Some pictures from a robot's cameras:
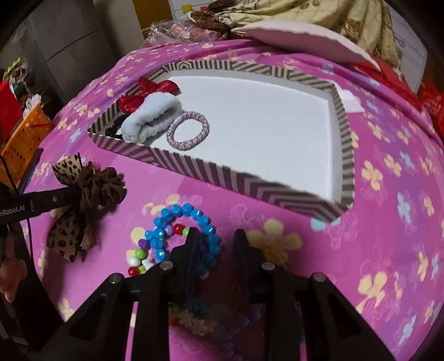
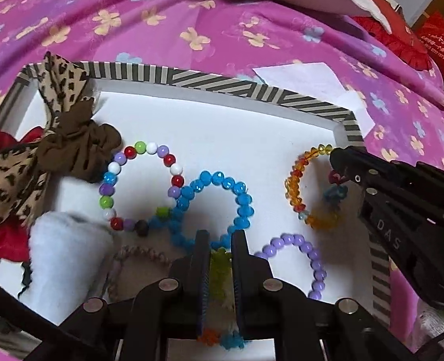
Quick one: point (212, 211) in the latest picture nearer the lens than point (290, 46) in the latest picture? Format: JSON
{"value": true}

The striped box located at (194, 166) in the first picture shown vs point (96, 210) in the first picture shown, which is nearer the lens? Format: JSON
{"value": "striped box located at (194, 166) in the first picture shown"}

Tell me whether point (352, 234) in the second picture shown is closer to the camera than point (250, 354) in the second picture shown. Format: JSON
{"value": false}

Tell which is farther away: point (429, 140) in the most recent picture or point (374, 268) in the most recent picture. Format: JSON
{"value": "point (429, 140) in the most recent picture"}

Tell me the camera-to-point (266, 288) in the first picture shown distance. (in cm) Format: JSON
{"value_cm": 6.5}

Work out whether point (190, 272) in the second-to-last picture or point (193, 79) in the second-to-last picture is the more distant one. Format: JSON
{"value": "point (193, 79) in the second-to-last picture"}

